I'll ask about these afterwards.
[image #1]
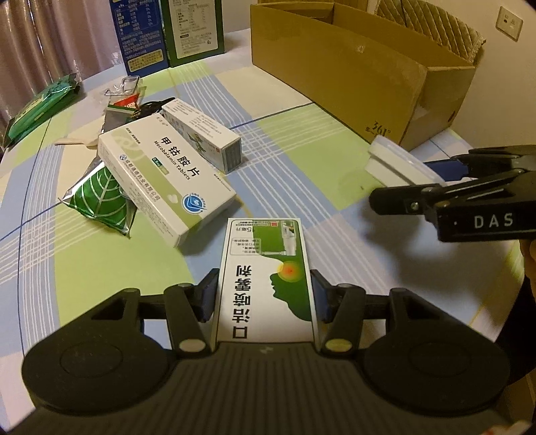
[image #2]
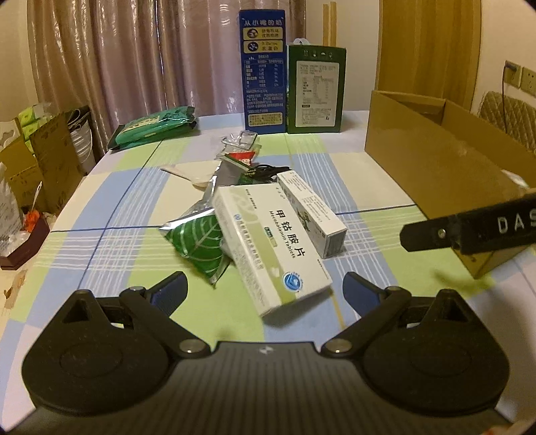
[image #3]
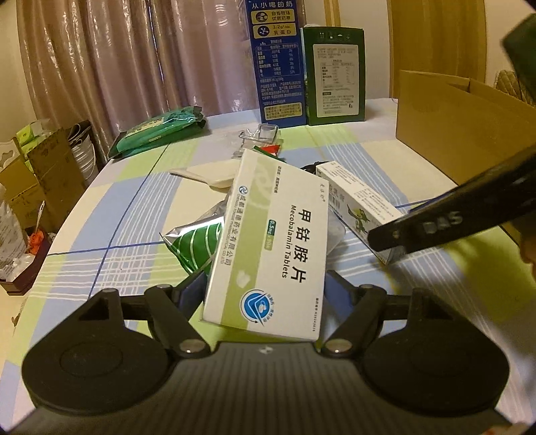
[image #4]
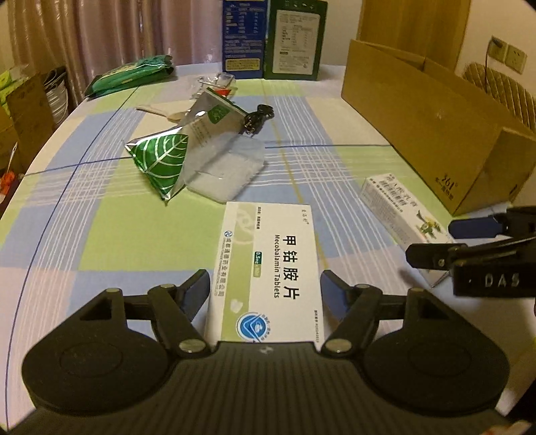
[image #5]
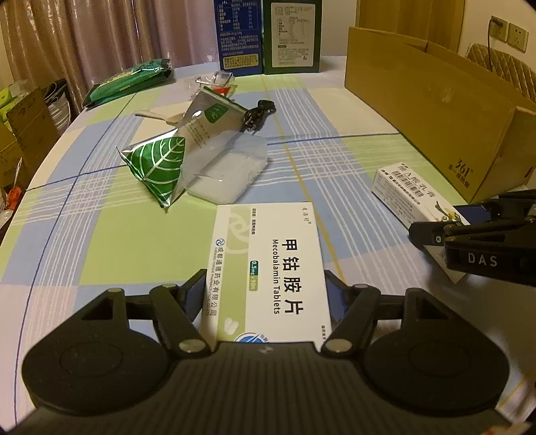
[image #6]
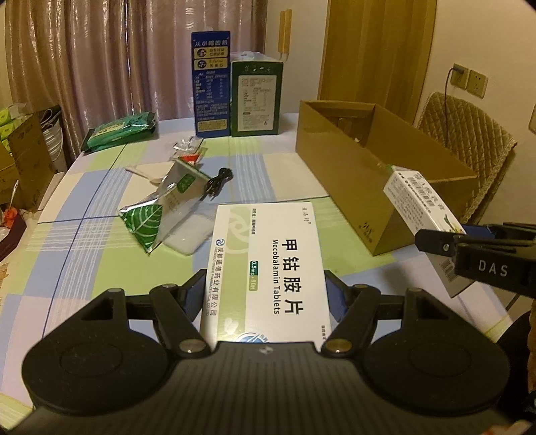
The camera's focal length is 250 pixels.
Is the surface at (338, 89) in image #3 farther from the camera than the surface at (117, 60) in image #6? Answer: no
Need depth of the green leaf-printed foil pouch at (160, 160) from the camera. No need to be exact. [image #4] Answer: 9 inches
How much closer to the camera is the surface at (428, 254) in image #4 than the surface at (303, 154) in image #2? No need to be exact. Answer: 13 inches
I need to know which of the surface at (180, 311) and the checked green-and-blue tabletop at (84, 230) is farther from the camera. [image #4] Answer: the checked green-and-blue tabletop at (84, 230)
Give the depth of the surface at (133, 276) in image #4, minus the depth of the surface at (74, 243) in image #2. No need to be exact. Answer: -4 inches
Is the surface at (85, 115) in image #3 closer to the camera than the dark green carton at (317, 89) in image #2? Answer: no
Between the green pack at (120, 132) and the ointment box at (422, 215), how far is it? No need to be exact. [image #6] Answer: 27 inches
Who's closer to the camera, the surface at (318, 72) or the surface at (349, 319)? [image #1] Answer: the surface at (349, 319)
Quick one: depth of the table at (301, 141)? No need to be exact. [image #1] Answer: 12 inches
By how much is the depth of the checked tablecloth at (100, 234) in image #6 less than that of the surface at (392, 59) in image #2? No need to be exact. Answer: 9 inches
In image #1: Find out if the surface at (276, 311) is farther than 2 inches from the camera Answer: yes
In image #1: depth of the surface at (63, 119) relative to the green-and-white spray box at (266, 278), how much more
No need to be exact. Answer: 8 inches
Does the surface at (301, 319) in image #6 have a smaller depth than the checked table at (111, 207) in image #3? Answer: yes
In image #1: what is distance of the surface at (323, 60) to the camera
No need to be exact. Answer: 11 inches
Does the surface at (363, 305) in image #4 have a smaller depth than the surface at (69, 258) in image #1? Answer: yes
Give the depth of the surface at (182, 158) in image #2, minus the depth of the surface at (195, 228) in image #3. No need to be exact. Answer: 11 inches
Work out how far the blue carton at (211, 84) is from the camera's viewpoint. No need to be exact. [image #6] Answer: 21 inches
